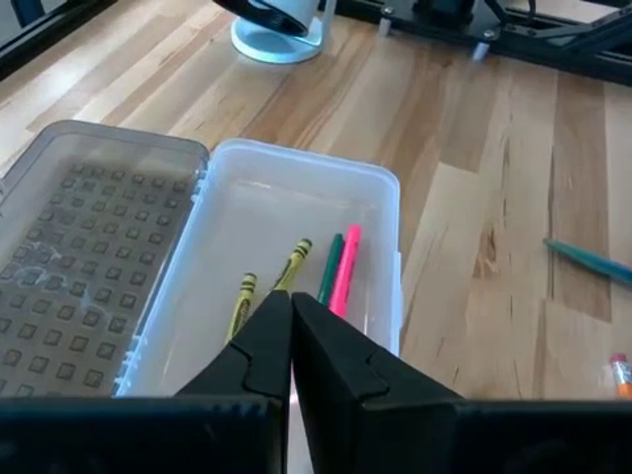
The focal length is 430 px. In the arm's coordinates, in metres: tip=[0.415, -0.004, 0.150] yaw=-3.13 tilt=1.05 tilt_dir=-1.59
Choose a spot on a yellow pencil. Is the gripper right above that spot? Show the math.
Yellow pencil: pixel (248, 282)
Going straight down, the gripper lands at: (263, 457)
Offset right in the image ~ -0.009 m
Offset up in the image ~ 0.102 m
Image right, in the arm's axes = (cos(yaw), sin(yaw)) = (cos(-3.13), sin(-3.13)) = (-1.000, -0.012)
Image up, in the arm's axes = (-sin(yaw), cos(yaw)) = (0.012, -1.000)
Move = offset right * image right + offset up * image up = -0.009 * (-1.000, -0.012) + 0.102 * (0.012, -1.000) = (0.010, -0.102) m
New position = tip + move = (0.415, -0.004) + (0.010, -0.102) = (0.425, -0.106) m
Length of the move = sqrt(0.010**2 + (-0.102)**2) = 0.102 m
Lined up (within 0.02 m)? 0.102 >= 0.02, so no
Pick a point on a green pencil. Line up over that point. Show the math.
Green pencil: pixel (336, 249)
Going straight down, the gripper lands at: (263, 457)
Offset right in the image ~ 0.052 m
Offset up in the image ~ 0.129 m
Image right, in the arm's axes = (cos(yaw), sin(yaw)) = (cos(-3.13), sin(-3.13)) = (-1.000, -0.012)
Image up, in the arm's axes = (-sin(yaw), cos(yaw)) = (0.012, -1.000)
Move = offset right * image right + offset up * image up = 0.052 * (-1.000, -0.012) + 0.129 * (0.012, -1.000) = (-0.050, -0.130) m
New position = tip + move = (0.415, -0.004) + (-0.050, -0.130) = (0.365, -0.134) m
Length of the move = sqrt((-0.050)**2 + (-0.130)**2) = 0.139 m
Lined up to begin with (within 0.02 m)? 0.139 >= 0.02, so no
